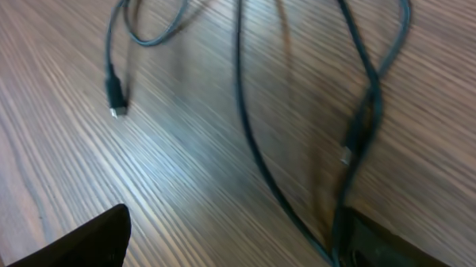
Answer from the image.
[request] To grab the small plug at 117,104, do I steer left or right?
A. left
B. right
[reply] A. left
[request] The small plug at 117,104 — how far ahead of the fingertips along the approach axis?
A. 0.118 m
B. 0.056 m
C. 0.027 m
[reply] A. 0.118 m
